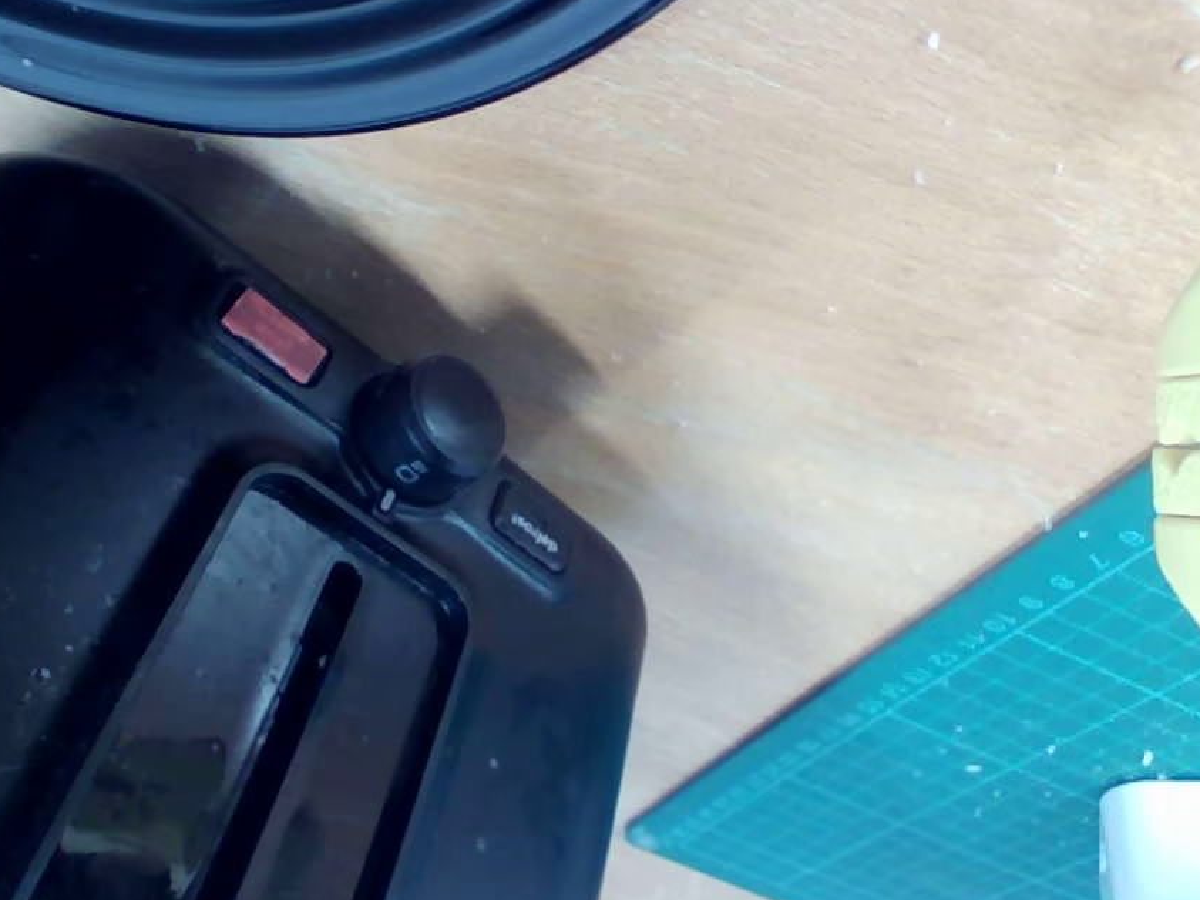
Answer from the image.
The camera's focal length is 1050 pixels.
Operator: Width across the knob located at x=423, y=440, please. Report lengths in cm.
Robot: 4 centimeters
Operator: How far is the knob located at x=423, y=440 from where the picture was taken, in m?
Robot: 0.25 meters
